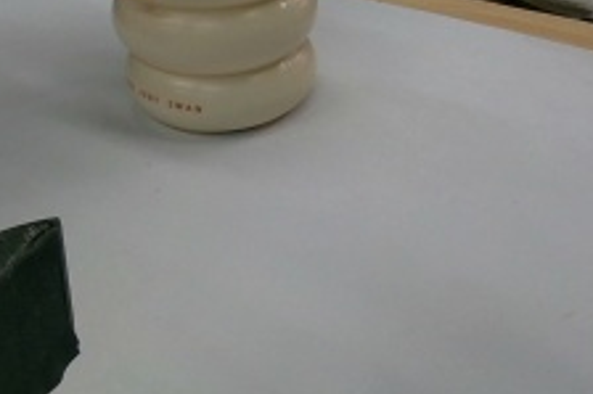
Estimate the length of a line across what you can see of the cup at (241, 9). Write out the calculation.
True size ~ 9.5 cm
Opposite edges: (115, 9), (316, 9)
Size in the image = 316 - 115 = 201 px
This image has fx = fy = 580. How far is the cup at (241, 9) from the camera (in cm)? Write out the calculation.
Depth = focal length * true size / size in the image = 580 * 9.5 / 201 = 27.4 cm
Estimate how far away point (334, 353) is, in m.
0.19
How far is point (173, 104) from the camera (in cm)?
27.9
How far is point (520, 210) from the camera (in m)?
0.25
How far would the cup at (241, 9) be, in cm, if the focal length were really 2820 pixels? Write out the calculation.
Depth = focal length * true size / size in the image = 2820 * 9.5 / 201 = 133.3 cm
